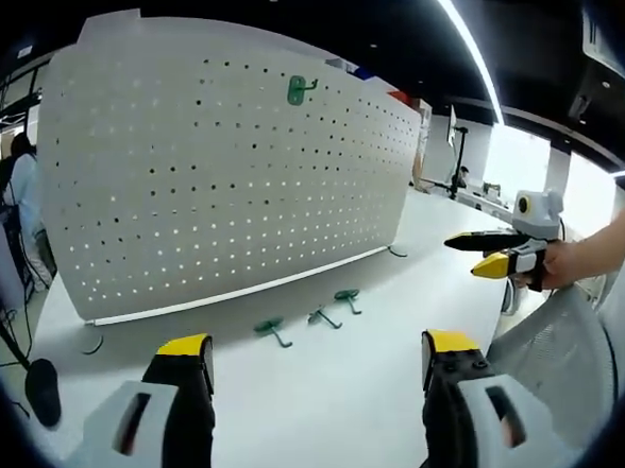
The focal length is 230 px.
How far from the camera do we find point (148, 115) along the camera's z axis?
16.8cm

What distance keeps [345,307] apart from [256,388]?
0.20 m

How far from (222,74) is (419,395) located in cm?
45.2

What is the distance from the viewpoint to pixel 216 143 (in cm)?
23.4

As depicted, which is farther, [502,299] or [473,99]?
[473,99]

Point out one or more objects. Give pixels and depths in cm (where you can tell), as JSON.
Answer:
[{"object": "light grey knit sleeve", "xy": [568, 348]}, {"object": "white tabletop", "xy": [324, 409], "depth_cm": 18.8}, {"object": "upright white perforated pegboard", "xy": [217, 173], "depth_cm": 25.1}]

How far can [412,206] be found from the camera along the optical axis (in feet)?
3.76

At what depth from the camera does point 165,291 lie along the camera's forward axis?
260mm

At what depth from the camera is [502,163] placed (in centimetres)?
357.7

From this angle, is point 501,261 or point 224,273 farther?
point 224,273

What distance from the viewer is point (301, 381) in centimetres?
22.1

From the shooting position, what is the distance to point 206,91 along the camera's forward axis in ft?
0.65

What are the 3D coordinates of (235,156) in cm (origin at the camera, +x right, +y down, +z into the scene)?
(-9.6, -9.6, 25.6)

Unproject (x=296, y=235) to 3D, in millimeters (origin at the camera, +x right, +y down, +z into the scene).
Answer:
(-27, 2, 372)

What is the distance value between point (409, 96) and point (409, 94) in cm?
2.6

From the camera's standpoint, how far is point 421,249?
2.023ft

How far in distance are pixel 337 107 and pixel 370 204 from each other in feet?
0.73
